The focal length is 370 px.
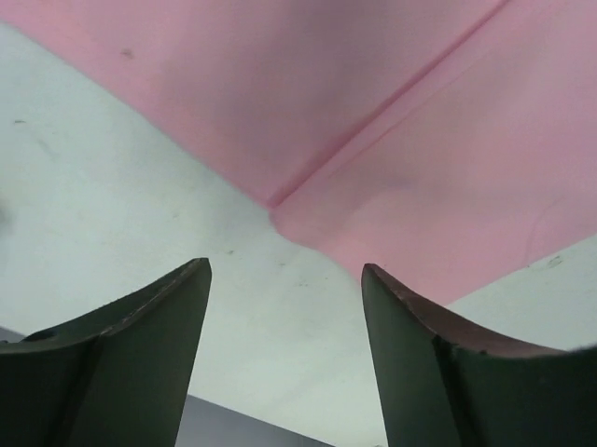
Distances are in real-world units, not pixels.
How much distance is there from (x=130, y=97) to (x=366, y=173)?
106 mm

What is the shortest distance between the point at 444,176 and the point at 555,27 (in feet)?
0.212

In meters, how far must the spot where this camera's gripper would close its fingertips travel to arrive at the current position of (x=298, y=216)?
0.043

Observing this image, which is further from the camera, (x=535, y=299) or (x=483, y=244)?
(x=535, y=299)

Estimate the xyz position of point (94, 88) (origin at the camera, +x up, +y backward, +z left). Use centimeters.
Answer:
(5.7, -15.0, 8.3)

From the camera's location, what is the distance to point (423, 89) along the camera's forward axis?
14.0cm

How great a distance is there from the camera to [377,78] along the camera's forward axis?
0.139 metres

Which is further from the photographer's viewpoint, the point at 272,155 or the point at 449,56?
the point at 272,155

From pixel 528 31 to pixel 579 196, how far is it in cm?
8.4

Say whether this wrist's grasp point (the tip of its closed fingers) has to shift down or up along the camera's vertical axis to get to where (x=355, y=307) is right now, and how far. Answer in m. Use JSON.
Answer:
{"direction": "down", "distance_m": 0.033}

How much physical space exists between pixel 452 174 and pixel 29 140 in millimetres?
195

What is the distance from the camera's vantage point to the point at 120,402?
0.253 ft

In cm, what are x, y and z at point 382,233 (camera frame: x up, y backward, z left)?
(-0.3, -18.8, -4.4)

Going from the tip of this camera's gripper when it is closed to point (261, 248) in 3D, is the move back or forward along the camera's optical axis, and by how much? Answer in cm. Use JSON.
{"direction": "forward", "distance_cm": 5.2}

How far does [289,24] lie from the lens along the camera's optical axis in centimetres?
13.0

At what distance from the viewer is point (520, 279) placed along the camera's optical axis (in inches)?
7.97

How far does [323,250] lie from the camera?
0.199m

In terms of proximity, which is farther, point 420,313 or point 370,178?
point 370,178

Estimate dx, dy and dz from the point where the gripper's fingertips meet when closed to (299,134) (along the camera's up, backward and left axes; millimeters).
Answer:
(57, -7, -6)

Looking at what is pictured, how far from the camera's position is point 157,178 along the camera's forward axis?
0.580 ft

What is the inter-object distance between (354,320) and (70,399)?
7.67 inches

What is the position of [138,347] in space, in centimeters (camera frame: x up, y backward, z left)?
(-2.8, -8.5, 3.7)

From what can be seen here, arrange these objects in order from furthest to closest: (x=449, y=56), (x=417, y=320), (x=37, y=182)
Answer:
(x=37, y=182)
(x=449, y=56)
(x=417, y=320)

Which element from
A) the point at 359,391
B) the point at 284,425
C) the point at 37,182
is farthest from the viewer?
the point at 284,425

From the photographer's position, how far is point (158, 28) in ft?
0.438

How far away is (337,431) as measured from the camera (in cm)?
35.3
